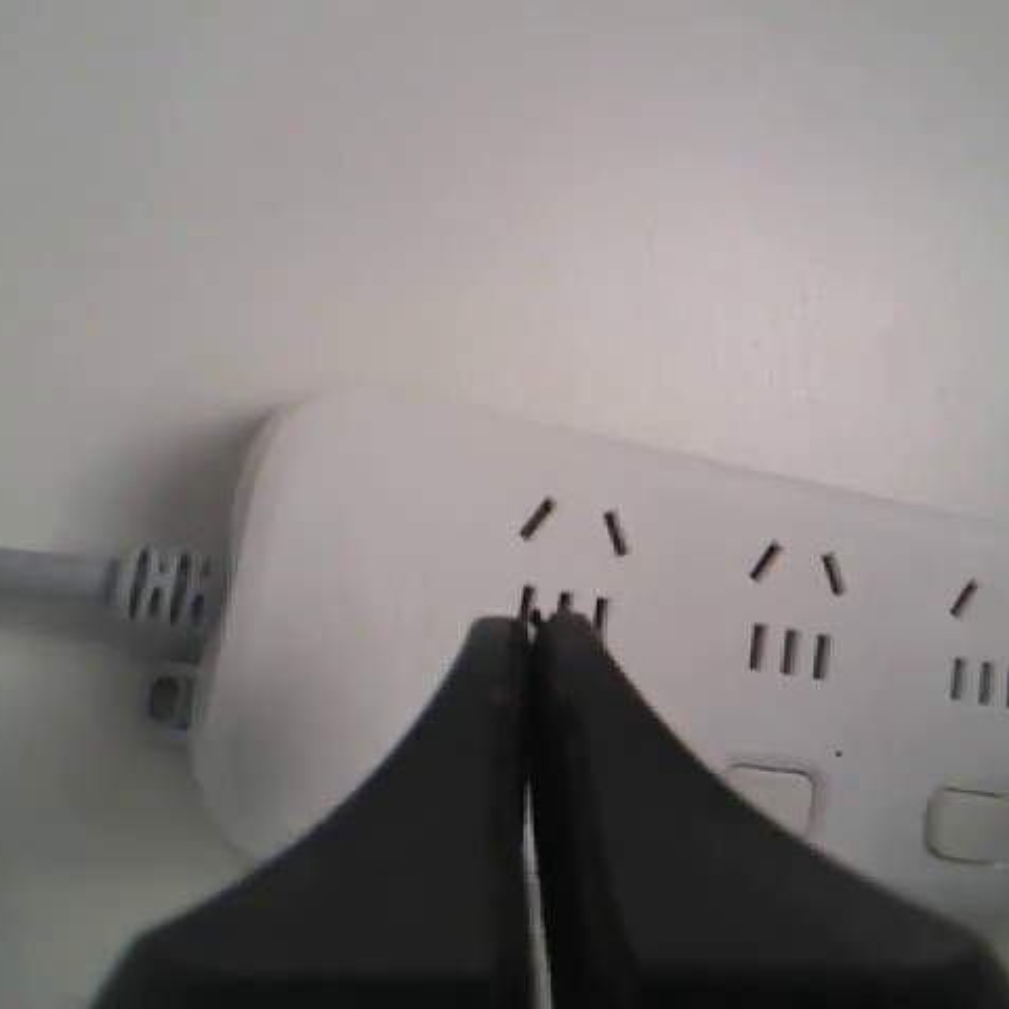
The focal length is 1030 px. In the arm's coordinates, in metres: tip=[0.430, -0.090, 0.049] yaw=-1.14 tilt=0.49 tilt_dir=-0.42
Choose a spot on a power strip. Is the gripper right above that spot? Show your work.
Power strip: at (946, 694)
Going straight down, the gripper lands at: (438, 661)
Error right in the picture ≈ 0.091 m
Error up in the picture ≈ -0.012 m
Picture right, in the arm's axes = (cos(yaw), sin(yaw)) = (cos(-1.14), sin(-1.14)) = (0.418, -0.909)
Picture up, in the arm's axes = (-sin(yaw), cos(yaw)) = (0.909, 0.418)
Move = error right * picture right + error up * picture up = 0.091 * (0.418, -0.909) + (-0.012) * (0.909, 0.418) = (0.027, -0.088) m
New position = tip + move = (0.430, -0.090) + (0.027, -0.088) = (0.457, -0.178) m
Length of the move = sqrt(0.027^2 + (-0.088)^2) = 0.092 m
Lined up (within 0.02 m)? 0.092 >= 0.02, so no
